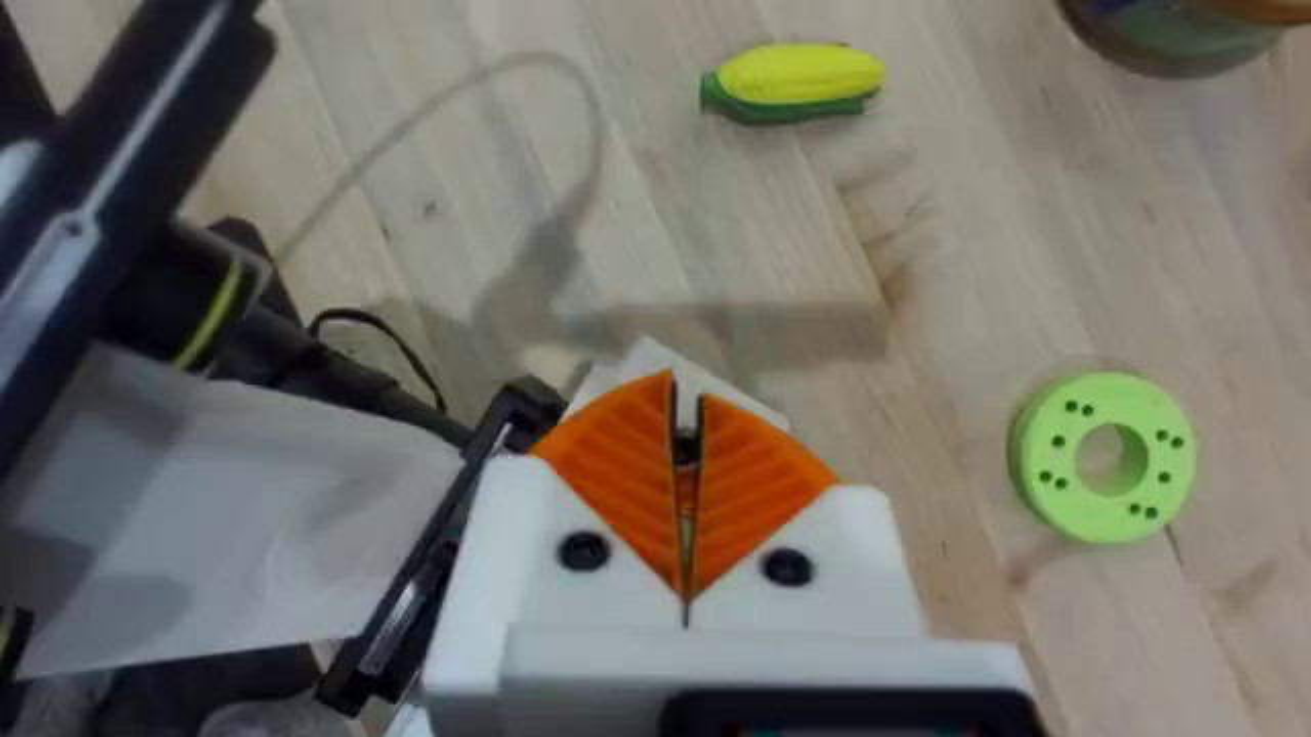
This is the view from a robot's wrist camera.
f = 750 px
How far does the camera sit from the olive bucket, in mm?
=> approximately 347 mm
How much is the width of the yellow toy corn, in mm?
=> approximately 37 mm
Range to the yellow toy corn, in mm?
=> approximately 361 mm
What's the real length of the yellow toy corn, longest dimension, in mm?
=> approximately 90 mm
